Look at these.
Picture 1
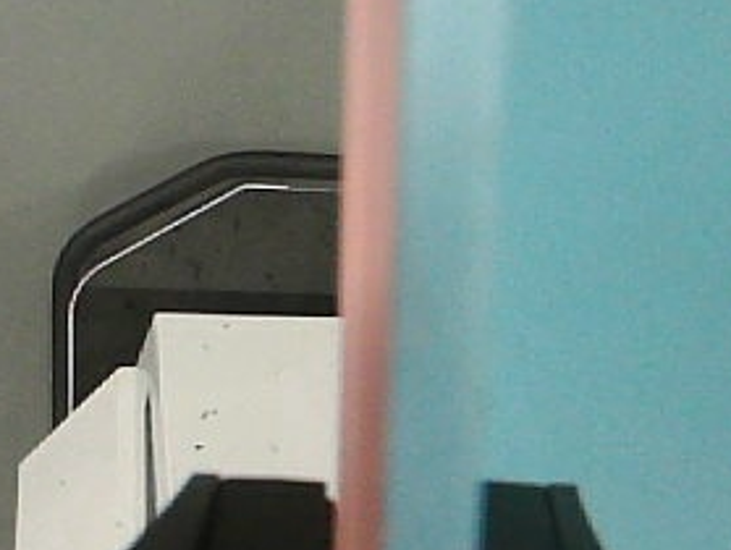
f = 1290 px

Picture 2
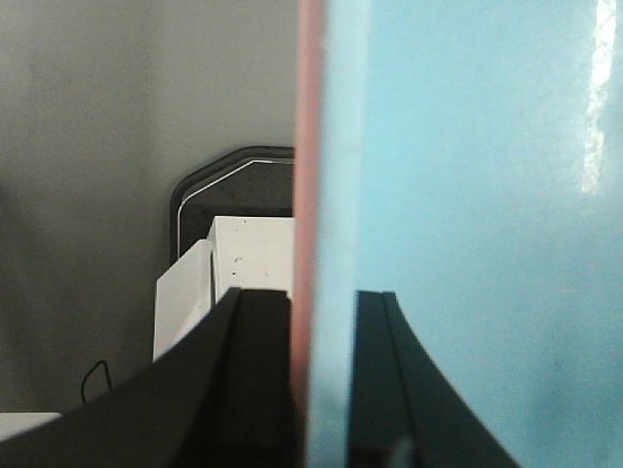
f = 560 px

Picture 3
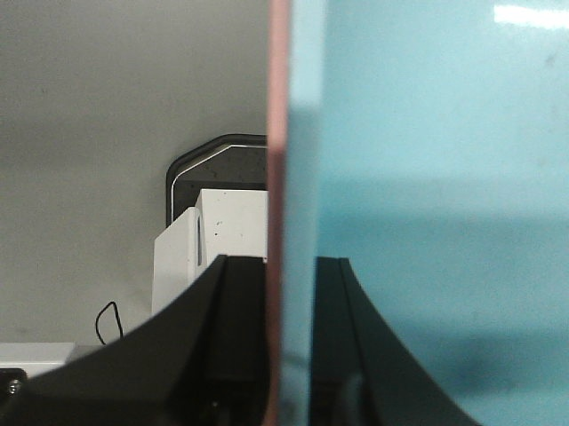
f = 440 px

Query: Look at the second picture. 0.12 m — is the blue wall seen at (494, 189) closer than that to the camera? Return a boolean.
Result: False
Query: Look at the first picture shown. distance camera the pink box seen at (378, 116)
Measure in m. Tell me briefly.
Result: Estimated at 0.084 m.
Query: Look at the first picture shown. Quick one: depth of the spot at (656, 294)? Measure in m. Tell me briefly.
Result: Somewhere near 0.169 m.
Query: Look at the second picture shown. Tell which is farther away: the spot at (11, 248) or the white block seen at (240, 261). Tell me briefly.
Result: The spot at (11, 248) is further away.
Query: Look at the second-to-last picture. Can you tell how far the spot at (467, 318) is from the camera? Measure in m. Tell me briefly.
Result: Looks like 0.205 m.
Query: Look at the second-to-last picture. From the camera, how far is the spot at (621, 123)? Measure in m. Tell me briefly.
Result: About 0.198 m.
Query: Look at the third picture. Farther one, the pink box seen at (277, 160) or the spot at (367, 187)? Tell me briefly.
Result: the spot at (367, 187)
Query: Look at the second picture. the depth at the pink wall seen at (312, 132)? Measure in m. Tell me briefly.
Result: The depth is 0.086 m.
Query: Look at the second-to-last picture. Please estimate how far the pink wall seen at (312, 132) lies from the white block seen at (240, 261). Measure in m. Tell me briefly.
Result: It's about 0.770 m.
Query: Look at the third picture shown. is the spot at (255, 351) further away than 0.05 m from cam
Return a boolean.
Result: True
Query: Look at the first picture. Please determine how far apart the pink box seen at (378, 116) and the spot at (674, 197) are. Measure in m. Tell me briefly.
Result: Around 0.089 m.
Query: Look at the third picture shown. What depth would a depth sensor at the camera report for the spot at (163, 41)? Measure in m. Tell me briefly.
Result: It's roughly 1.091 m from the lens.
